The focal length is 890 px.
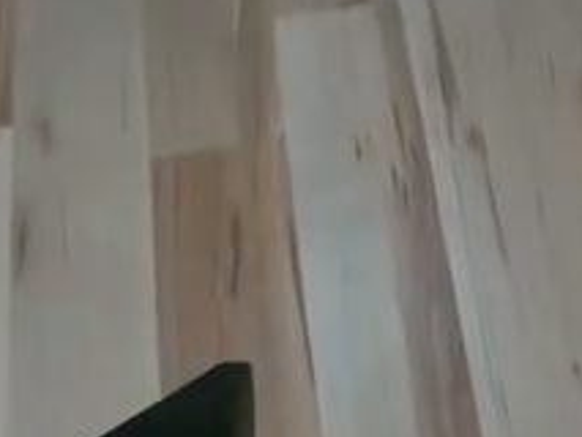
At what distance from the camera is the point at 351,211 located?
27.4cm

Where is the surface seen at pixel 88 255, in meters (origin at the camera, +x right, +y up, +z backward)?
(-0.060, -0.012, -0.276)

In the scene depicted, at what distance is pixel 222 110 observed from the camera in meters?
0.295

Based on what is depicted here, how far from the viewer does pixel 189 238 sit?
27.5 centimetres

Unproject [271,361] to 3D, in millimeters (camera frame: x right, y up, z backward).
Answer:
(-5, -41, -255)

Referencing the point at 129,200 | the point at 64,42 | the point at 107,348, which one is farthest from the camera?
the point at 64,42

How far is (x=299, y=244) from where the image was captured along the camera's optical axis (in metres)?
0.271

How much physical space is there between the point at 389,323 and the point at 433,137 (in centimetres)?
6.4

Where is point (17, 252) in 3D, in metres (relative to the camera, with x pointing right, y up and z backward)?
(-0.082, -0.011, -0.279)

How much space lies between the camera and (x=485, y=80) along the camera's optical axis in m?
0.290

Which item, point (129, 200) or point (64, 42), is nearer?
point (129, 200)

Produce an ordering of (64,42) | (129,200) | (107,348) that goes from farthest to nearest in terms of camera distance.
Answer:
1. (64,42)
2. (129,200)
3. (107,348)

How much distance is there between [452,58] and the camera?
295mm

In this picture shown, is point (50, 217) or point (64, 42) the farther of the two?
point (64, 42)

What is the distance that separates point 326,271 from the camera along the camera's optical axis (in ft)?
0.872

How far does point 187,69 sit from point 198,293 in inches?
3.17

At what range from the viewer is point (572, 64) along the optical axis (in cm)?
29.0

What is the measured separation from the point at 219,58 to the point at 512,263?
0.392 ft

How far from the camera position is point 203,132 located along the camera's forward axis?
0.957 feet

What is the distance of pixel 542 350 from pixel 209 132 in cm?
12.6

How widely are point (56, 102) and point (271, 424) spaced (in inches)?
5.17

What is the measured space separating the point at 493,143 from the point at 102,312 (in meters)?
0.131
